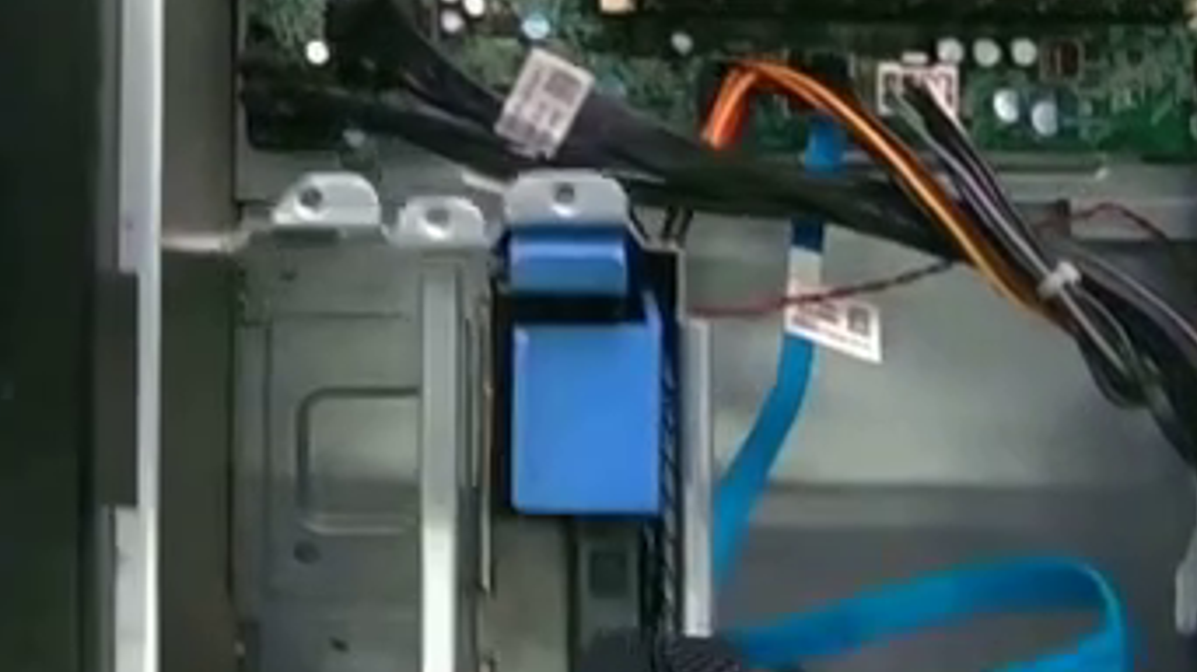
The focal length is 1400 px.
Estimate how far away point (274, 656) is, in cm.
34.7
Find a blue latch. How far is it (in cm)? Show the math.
Location: (586, 386)
Edges: (586, 229), (586, 512)
Size in pixels = 512 − 229 = 283 px
Real size ≈ 4.0 cm
Depth = focal length × real size ÷ size in pixels = 1400 × 4.0 ÷ 283 = 19.8 cm
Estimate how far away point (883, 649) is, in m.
0.353
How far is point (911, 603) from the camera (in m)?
0.234
